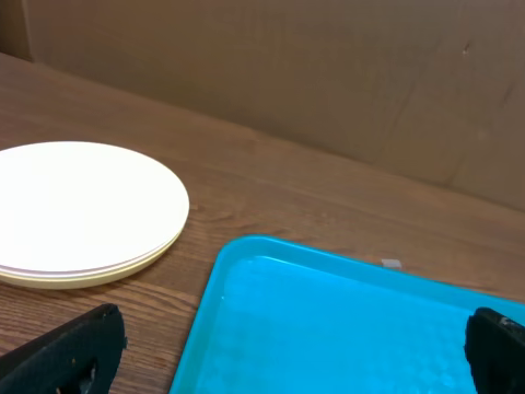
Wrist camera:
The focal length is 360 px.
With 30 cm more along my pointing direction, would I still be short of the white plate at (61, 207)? No
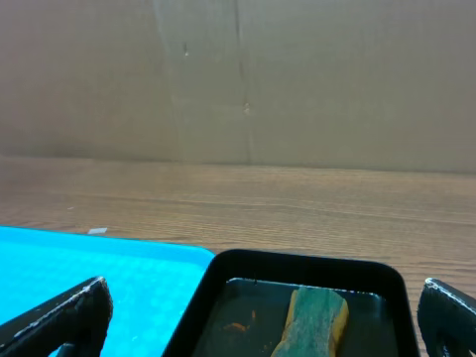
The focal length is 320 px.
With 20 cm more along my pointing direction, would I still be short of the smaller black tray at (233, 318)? No
